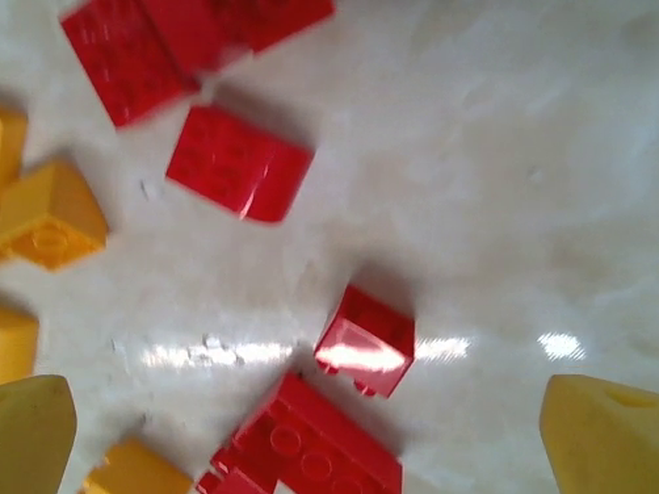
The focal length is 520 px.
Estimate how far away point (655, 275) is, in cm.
18.7
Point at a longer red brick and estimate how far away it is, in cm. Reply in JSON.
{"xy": [311, 453], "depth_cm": 20.6}
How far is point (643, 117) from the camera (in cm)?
17.7
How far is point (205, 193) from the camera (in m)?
0.195
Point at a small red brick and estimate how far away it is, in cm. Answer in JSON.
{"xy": [365, 339], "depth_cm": 18.2}
